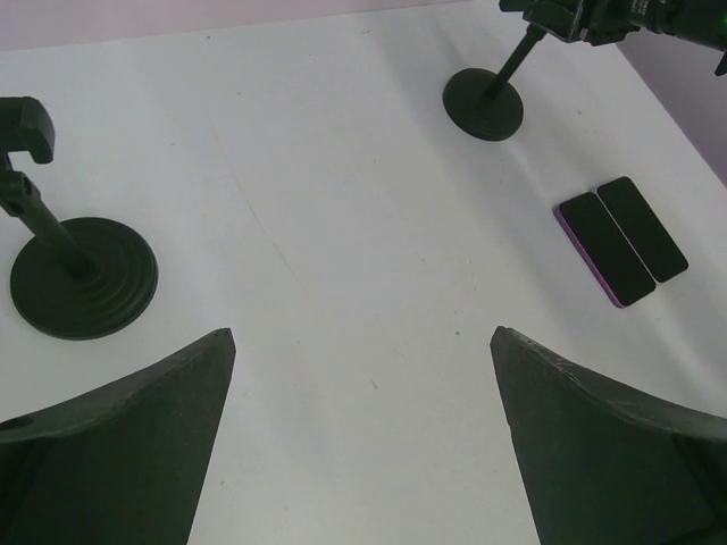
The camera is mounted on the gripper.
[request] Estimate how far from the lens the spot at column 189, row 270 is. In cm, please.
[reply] Close to 41.7 cm.
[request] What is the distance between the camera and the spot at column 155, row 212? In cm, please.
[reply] Somewhere near 43.1 cm.
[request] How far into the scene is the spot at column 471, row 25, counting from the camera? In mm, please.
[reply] Around 658 mm.
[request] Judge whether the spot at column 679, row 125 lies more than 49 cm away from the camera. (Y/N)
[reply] Y
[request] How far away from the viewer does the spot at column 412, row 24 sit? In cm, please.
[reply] The camera is 62.7 cm from the spot at column 412, row 24.
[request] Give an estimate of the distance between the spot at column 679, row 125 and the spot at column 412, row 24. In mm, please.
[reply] They're about 485 mm apart.
